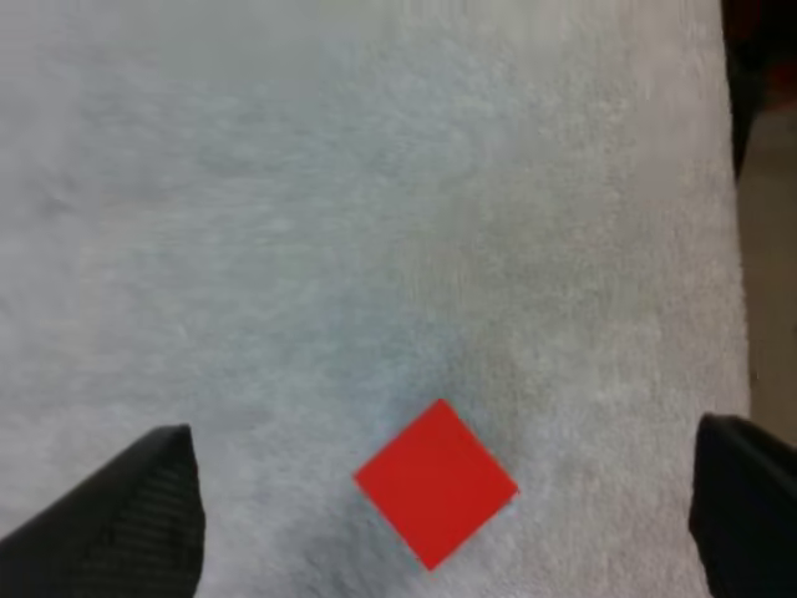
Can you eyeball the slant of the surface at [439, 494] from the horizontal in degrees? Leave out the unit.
1
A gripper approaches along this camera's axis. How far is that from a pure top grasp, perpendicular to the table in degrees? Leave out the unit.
7
